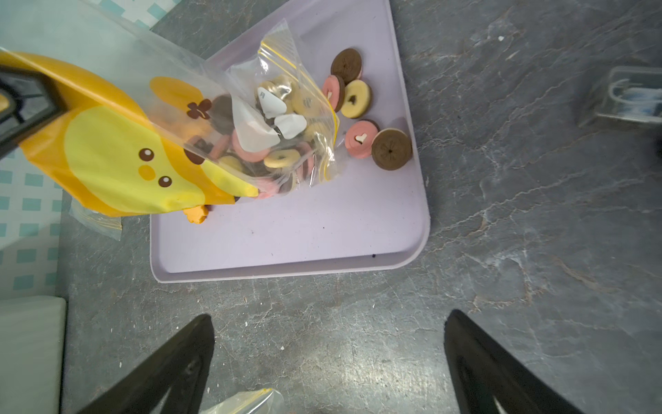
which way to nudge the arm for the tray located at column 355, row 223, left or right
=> right
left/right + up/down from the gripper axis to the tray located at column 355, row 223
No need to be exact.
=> 1 inch right, 1 inch down
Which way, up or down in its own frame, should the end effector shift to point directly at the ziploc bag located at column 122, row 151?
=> up
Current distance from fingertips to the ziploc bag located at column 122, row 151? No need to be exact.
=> 6 inches
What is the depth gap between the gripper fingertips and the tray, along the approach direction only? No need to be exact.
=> 5 inches
